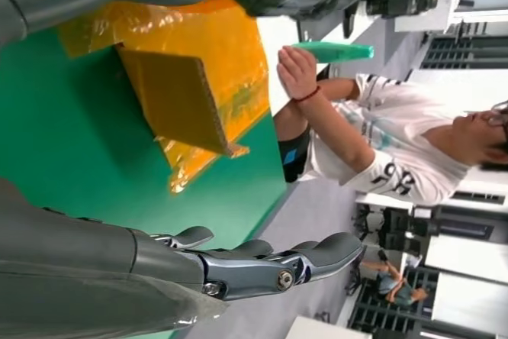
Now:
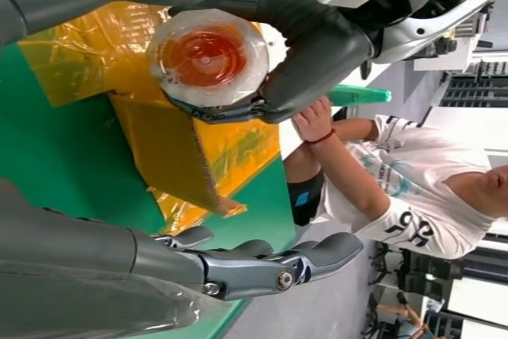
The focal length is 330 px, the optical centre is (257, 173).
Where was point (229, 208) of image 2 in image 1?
[234, 150]
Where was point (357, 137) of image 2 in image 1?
[339, 96]
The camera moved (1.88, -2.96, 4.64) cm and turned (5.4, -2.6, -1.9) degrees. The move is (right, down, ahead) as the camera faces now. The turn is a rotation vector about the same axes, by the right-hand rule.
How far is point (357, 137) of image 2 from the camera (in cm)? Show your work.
In image 1: (339, 96)
Lens distortion: small
Corrected for the turn = (339, 96) rotated by (-5.4, 2.6, 1.9) degrees = (356, 130)
Disparity in y = 130 − 137 = -7 px, too small to triangulate
Depth by eye ≈ 116.6 cm
